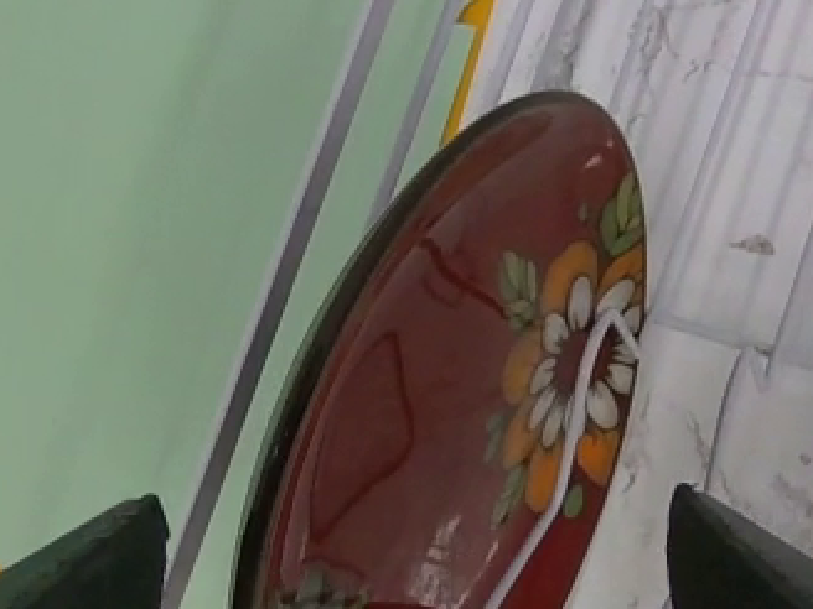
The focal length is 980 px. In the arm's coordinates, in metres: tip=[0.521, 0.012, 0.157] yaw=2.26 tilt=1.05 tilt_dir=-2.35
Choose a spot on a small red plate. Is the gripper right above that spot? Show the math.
Small red plate: pixel (447, 474)
Going straight down, the gripper lands at: (473, 531)
Offset right in the picture ≈ -0.005 m
Offset up in the picture ≈ 0.012 m
Picture right, in the arm's axes = (cos(yaw), sin(yaw)) = (cos(2.26), sin(2.26)) = (-0.636, 0.772)
Picture up, in the arm's axes = (-sin(yaw), cos(yaw)) = (-0.772, -0.636)
Move = offset right · picture right + offset up · picture up = -0.005 · (-0.636, 0.772) + 0.012 · (-0.772, -0.636) = (-0.006, -0.011) m
New position = tip + move = (0.521, 0.012) + (-0.006, -0.011) = (0.515, 0.001) m
Length of the move = √((-0.006)² + (-0.011)²) = 0.013 m
Lined up (within 0.02 m)? 0.013 < 0.02, so yes
